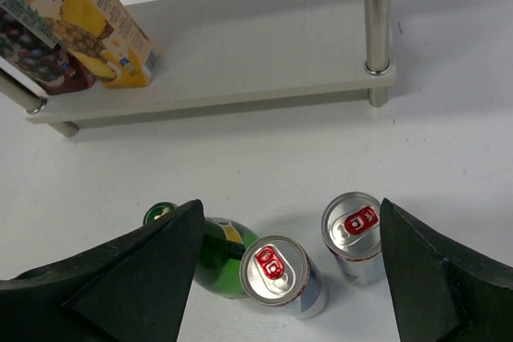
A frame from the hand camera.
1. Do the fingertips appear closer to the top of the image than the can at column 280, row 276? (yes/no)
Yes
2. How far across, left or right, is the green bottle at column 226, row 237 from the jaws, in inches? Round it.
2 in left
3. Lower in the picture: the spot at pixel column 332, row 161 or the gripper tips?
The gripper tips
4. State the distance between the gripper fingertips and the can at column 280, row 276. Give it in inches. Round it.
5 in
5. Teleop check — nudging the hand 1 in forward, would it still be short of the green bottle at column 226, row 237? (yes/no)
Yes
